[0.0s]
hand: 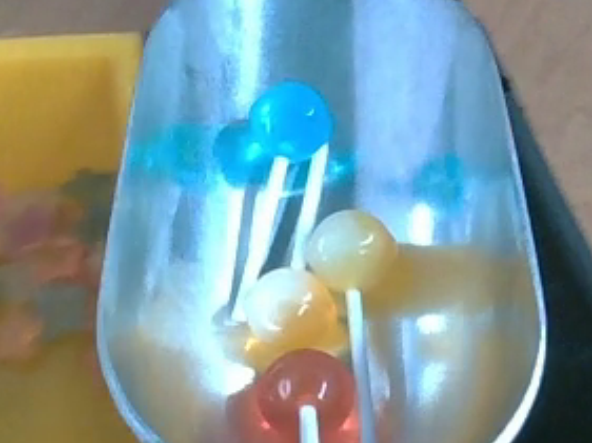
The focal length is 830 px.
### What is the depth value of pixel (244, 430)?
11.3 cm

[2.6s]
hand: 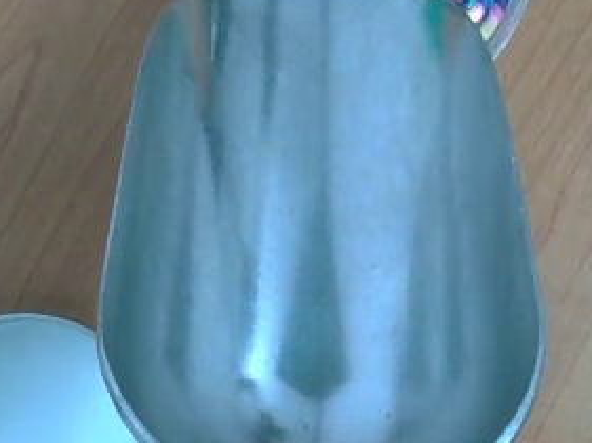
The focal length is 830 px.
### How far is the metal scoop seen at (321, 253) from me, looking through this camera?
11.4 cm

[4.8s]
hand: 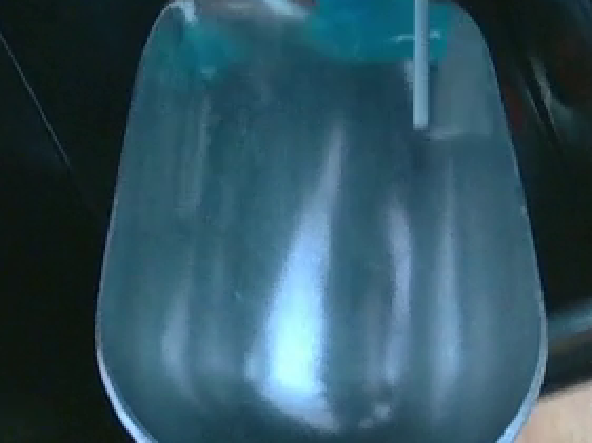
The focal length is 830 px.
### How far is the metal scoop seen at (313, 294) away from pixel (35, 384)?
5.7 cm

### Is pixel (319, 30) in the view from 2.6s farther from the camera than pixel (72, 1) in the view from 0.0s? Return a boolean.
false

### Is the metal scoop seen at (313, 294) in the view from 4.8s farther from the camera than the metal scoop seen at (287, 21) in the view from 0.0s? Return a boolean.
false

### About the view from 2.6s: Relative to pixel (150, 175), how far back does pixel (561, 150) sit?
12.5 cm

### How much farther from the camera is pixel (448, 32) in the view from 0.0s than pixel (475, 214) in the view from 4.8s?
2.1 cm

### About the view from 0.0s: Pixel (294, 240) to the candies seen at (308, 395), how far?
2.7 cm

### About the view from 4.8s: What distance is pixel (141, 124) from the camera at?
13.0 cm

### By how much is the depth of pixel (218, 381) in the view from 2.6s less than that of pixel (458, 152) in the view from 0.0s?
2.3 cm

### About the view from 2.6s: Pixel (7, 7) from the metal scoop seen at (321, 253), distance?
18.9 cm

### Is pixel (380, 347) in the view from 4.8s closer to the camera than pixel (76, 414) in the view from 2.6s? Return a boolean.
true

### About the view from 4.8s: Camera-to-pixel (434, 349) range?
11.2 cm

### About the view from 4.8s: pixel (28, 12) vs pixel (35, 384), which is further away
pixel (28, 12)

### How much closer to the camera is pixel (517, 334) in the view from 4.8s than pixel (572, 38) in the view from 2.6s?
13.6 cm

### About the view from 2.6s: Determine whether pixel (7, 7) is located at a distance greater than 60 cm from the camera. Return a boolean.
false

